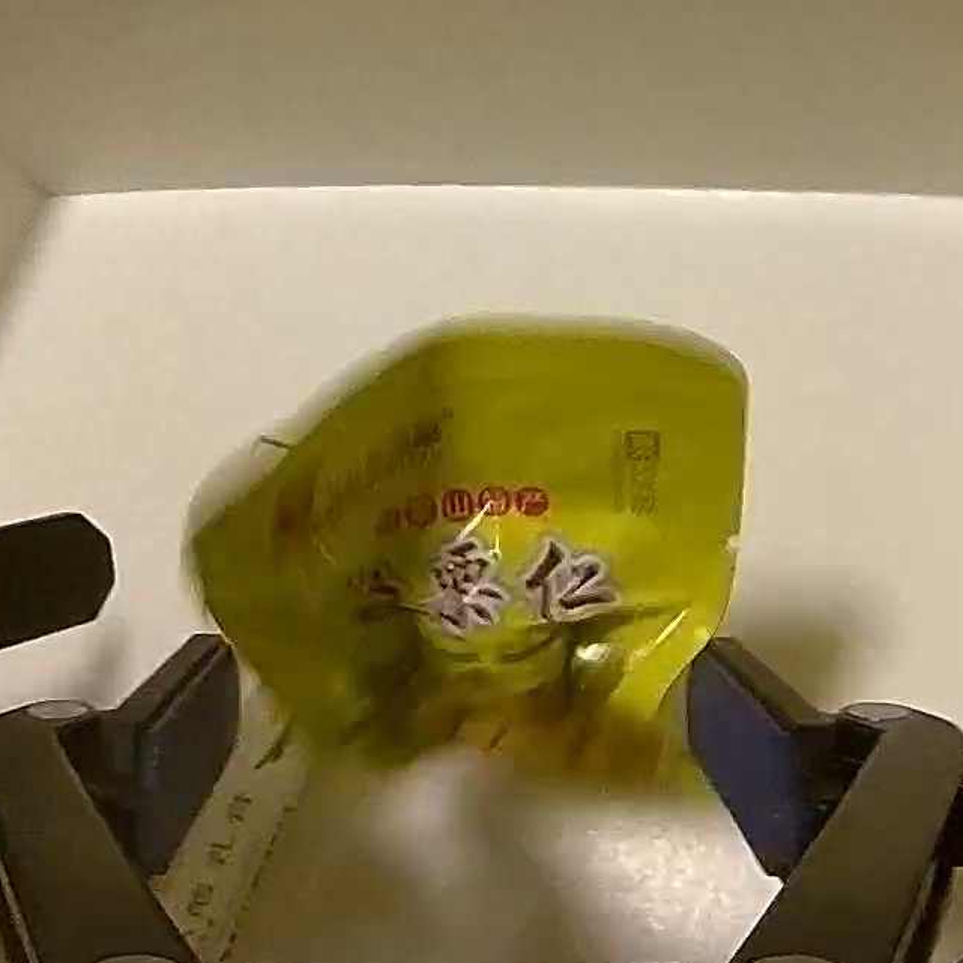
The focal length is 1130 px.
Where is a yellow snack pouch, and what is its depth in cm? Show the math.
Pixel: (486, 547)
Endpoints: (452, 741), (478, 324)
Size in the image = √((478 - 452)² + (741 - 324)²) = 418 px
True size ≈ 5.2 cm
Distance = focal length × true size / size in the image = 1130 × 5.2 / 418 = 14.1 cm
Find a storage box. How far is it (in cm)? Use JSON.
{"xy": [920, 107], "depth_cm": 23.2}
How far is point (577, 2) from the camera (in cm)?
23.1
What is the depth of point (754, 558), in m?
0.23
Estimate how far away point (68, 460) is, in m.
0.31
